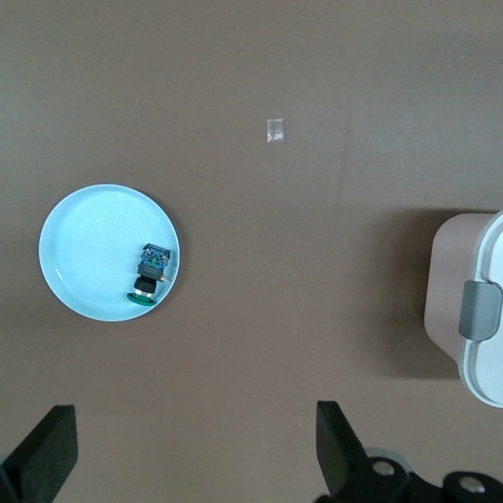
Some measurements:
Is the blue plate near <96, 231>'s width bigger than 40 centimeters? nope
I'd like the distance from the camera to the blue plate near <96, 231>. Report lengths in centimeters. roughly 54.8 centimeters
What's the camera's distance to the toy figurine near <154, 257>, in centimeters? roughly 53.2 centimeters
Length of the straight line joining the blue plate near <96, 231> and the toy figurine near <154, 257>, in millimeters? roughly 90 millimeters
